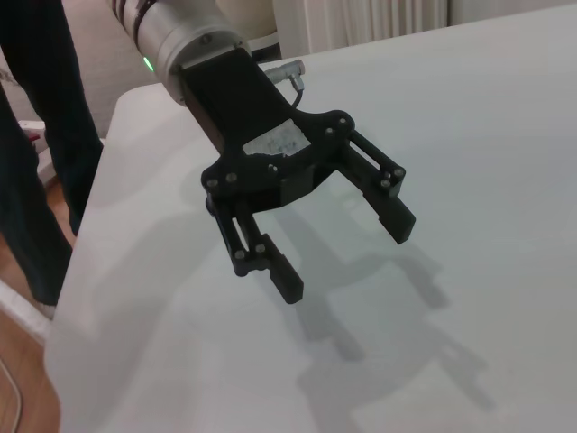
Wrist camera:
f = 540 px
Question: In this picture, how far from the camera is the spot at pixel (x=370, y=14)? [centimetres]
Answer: 164.5 cm

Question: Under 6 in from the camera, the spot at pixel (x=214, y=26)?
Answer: no

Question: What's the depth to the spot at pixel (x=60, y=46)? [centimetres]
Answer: 110.2 cm

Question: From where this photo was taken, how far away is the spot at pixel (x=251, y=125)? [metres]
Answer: 0.314 m

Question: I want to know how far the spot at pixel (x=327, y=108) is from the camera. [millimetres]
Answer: 568 mm

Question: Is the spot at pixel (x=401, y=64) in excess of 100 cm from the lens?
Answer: no

